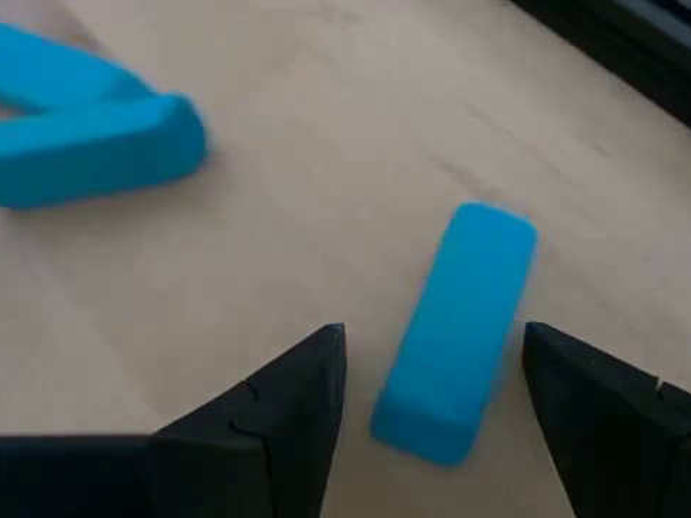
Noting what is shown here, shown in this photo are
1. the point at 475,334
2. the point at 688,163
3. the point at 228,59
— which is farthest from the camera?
the point at 228,59

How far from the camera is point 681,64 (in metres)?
0.123

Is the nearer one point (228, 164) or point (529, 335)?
point (529, 335)

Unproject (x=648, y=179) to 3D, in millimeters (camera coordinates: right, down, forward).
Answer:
(84, -22, 120)

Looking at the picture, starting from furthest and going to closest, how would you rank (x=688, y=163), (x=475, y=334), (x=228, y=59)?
(x=228, y=59) → (x=688, y=163) → (x=475, y=334)

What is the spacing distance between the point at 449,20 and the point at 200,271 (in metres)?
0.111

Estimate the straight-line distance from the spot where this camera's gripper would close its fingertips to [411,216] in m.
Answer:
0.034

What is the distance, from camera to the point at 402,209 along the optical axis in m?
0.123

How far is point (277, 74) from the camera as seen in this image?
144 millimetres

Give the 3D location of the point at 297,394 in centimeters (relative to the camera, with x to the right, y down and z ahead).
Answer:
(-0.7, 2.0, 7.0)

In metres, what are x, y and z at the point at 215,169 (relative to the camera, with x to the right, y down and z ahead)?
(-0.036, -0.025, 0.133)

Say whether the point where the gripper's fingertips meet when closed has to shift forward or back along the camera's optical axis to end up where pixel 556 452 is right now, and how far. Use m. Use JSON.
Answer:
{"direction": "back", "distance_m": 0.021}

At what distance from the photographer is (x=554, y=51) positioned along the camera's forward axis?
0.140 metres

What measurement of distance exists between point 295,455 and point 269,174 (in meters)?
0.082

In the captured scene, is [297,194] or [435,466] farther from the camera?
[297,194]

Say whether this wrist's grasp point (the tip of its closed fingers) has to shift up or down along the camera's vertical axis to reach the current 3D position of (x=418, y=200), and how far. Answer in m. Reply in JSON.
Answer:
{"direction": "up", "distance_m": 0.035}

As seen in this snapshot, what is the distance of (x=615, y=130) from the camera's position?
12.7cm

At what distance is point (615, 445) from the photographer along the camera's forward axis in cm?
6.7

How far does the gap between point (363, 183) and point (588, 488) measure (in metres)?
0.087

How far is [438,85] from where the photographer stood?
138 mm

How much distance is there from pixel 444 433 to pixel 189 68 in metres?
0.129

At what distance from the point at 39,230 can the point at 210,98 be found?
5.9 cm

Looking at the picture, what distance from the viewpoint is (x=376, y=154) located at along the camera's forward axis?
0.130 meters

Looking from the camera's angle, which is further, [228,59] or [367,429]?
[228,59]

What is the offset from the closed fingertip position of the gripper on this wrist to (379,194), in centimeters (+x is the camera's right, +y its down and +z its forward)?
(-1.2, -3.6, 1.8)

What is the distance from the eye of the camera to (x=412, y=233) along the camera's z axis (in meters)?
0.120

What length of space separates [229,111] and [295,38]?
3.4 cm
